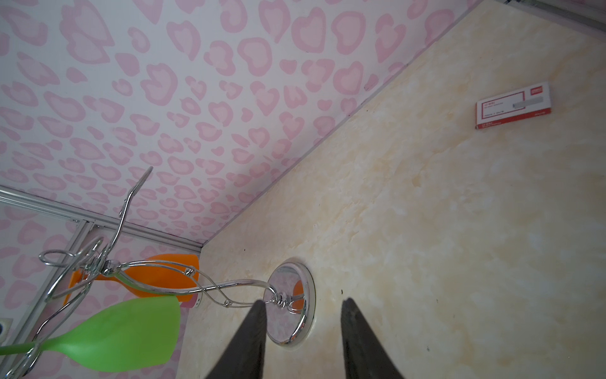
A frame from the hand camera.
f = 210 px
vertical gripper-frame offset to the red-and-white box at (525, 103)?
up: 5.9 cm
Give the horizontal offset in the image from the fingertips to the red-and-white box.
right: 28.7 cm
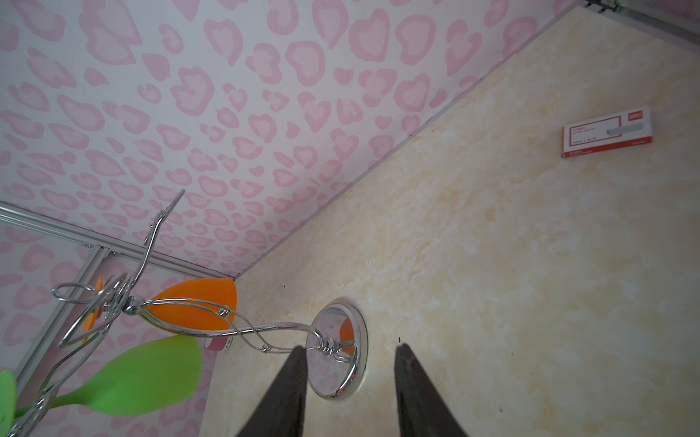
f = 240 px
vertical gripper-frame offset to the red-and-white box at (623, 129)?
up: 5.0 cm
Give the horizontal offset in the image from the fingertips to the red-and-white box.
right: 30.4 cm
